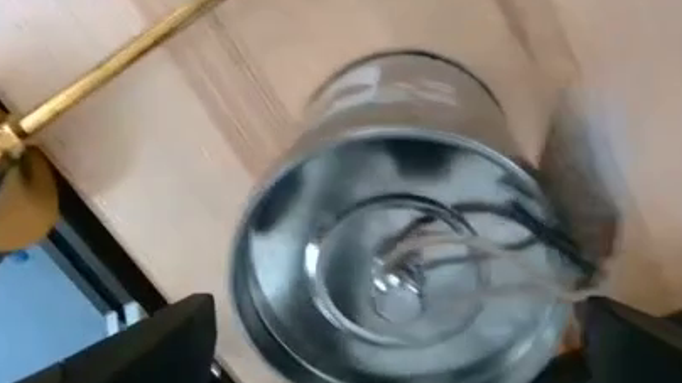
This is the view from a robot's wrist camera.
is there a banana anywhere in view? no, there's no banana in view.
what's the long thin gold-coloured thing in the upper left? a brass-coloured metal rod
From the camera's viewpoint, is the point at x=397, y=218 closer in than the point at x=323, y=97? (Y/N) Y
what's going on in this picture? a gripper's dark fingers are near a shiny round metal container on a light wooden surface, with a brass-coloured rod off to one side and some motion blur.
